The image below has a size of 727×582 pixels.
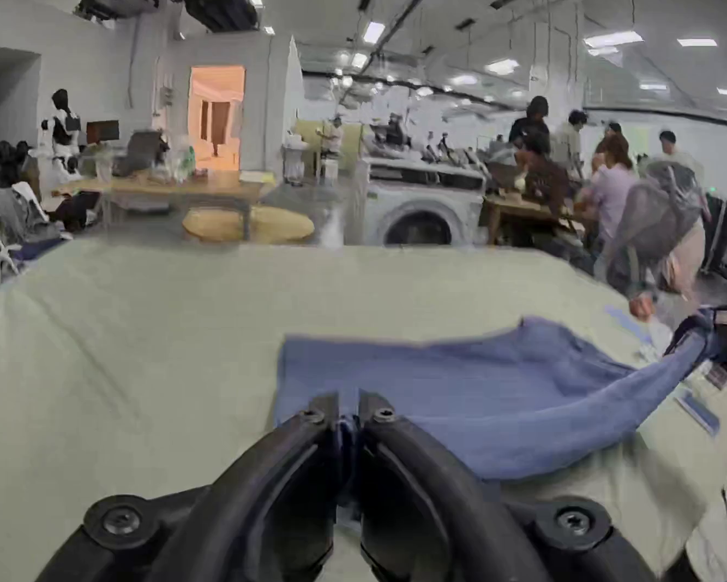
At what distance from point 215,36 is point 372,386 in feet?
22.005

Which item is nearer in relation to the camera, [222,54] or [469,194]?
[469,194]

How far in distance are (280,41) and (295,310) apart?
6.263 m

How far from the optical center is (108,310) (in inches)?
19.42

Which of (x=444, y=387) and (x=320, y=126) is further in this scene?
(x=320, y=126)

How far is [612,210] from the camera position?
121.2cm

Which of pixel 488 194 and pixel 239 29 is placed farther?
pixel 239 29

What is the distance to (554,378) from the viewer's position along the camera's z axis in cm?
48.6

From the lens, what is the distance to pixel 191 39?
392.8 centimetres

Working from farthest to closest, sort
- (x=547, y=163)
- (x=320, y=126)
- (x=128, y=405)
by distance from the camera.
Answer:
(x=320, y=126)
(x=547, y=163)
(x=128, y=405)

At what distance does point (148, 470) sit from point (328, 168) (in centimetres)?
657.0

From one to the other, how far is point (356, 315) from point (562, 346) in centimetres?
44.0

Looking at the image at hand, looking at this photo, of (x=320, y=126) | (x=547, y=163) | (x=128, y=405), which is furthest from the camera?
(x=320, y=126)

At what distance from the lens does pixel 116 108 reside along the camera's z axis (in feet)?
11.606

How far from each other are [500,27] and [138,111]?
26.957 ft

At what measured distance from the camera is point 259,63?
4558 millimetres

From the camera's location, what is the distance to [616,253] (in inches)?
44.52

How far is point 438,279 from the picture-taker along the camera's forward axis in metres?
0.877

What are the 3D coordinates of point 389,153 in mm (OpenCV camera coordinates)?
(143, -705, 1497)

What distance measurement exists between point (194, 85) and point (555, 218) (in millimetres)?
6248

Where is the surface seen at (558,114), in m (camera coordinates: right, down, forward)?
(4.226, -3.564, 5.034)

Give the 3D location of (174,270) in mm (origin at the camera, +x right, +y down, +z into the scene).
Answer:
(-493, -44, 712)

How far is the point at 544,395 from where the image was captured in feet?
1.489
